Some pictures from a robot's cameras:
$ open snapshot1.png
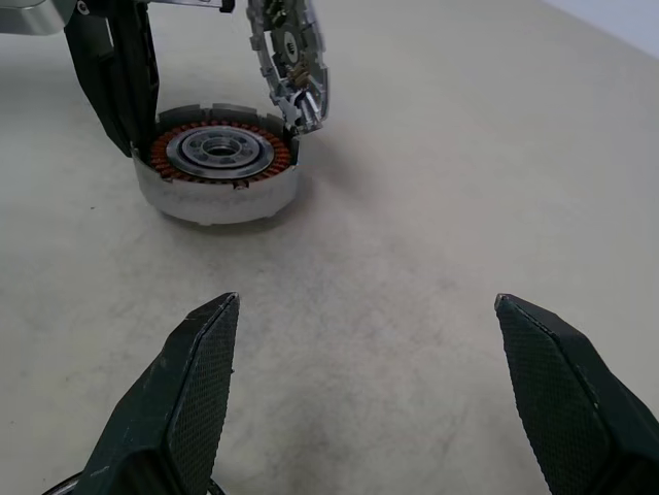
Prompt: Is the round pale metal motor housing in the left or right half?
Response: left

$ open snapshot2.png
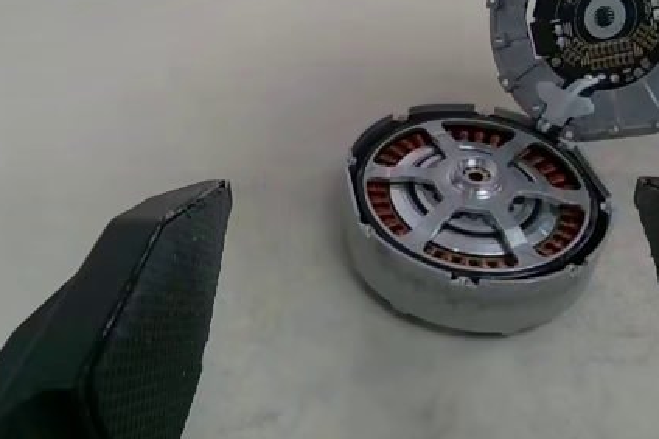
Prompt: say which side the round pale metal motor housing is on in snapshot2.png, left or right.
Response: right

